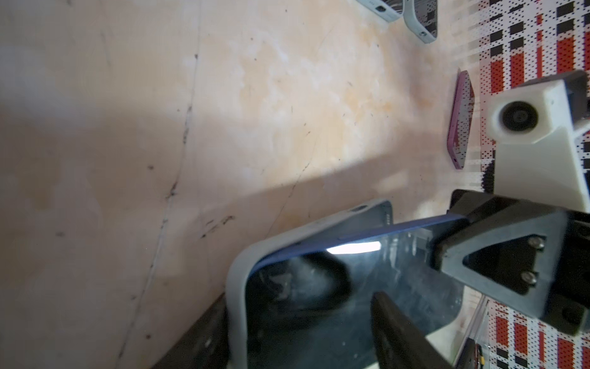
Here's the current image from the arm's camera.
The screen @ x=405, y=258 lies at roughly 12 cm from the camera.
Relative to the camera, point x=284, y=161 sits at a depth of 12 cm.
Between point x=139, y=215 and point x=530, y=234, the lens is nearest to point x=139, y=215.
In camera coordinates, point x=466, y=40 has a depth of 38 cm.
